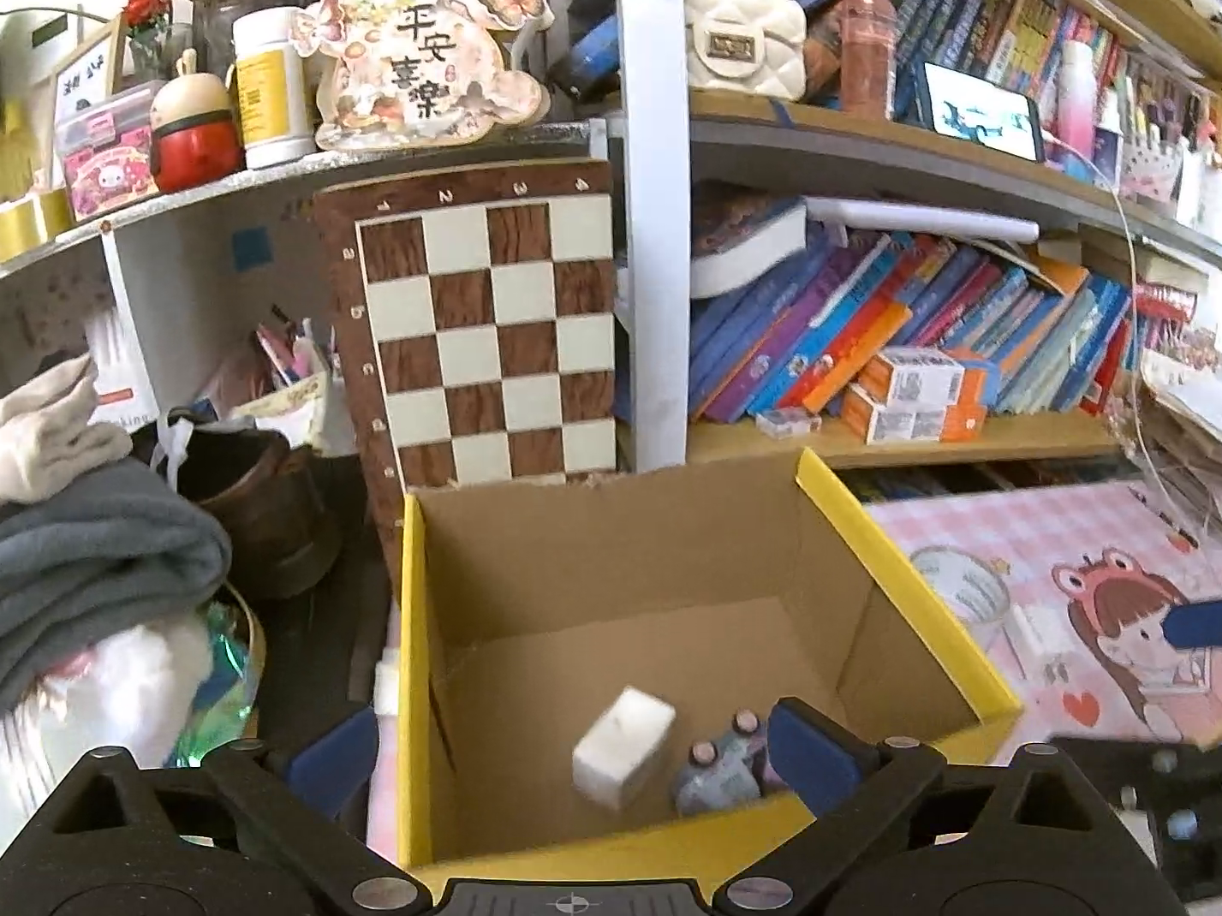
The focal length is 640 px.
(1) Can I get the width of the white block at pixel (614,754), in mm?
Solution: About 34 millimeters, judging by the image.
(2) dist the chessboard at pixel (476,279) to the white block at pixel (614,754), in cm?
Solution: Best guess: 23.8 centimeters.
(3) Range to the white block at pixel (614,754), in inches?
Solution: Maybe 11.4 inches.
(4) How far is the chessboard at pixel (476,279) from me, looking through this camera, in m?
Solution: Approximately 0.291 meters.
